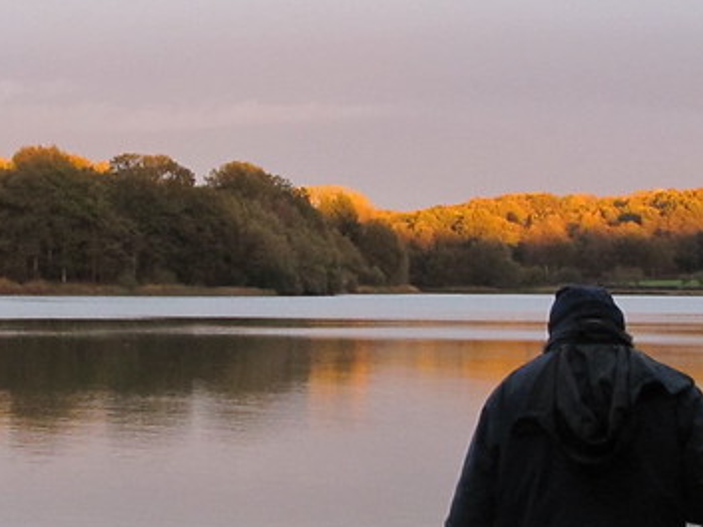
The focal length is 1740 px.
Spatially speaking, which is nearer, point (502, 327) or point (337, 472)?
point (337, 472)

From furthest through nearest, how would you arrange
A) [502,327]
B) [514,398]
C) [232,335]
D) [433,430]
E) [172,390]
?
1. [502,327]
2. [232,335]
3. [172,390]
4. [433,430]
5. [514,398]

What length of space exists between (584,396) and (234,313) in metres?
62.0

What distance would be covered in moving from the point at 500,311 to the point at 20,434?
193ft

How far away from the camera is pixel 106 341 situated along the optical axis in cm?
3347

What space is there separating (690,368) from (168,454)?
43.4 feet

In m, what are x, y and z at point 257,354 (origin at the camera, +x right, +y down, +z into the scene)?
(-1.57, 1.54, 29.23)

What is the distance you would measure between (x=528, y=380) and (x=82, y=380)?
18.1 m

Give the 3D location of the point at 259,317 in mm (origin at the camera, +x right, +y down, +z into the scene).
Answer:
(-3113, 1827, 59089)

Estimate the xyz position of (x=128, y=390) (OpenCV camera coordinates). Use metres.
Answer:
(-2.52, 1.44, 19.61)

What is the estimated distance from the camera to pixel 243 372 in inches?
935

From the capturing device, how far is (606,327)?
3.68m

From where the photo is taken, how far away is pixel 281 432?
15165 millimetres

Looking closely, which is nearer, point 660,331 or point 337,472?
point 337,472

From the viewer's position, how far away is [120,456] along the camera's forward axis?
42.3ft

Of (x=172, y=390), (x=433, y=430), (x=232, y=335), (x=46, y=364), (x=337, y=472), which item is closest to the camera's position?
(x=337, y=472)

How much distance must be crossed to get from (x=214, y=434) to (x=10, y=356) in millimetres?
12666

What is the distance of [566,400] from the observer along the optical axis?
11.7ft

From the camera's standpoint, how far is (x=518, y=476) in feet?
11.9

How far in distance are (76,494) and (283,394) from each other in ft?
29.4

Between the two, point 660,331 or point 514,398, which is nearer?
point 514,398

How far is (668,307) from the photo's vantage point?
74.9 metres

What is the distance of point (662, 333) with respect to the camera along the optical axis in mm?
39876
